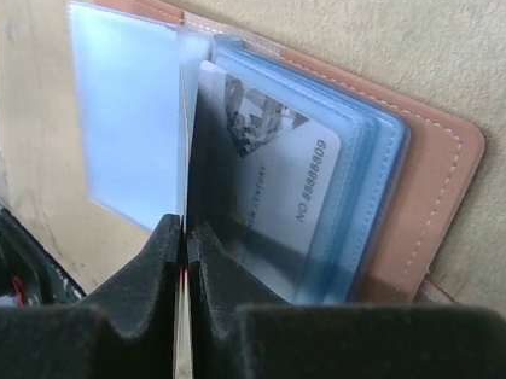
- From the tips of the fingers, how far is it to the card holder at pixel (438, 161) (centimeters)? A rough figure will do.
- approx. 7 cm
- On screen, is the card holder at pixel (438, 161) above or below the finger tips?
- above
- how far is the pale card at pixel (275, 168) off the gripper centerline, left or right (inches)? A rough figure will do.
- right: 1 in
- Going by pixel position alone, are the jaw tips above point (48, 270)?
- yes
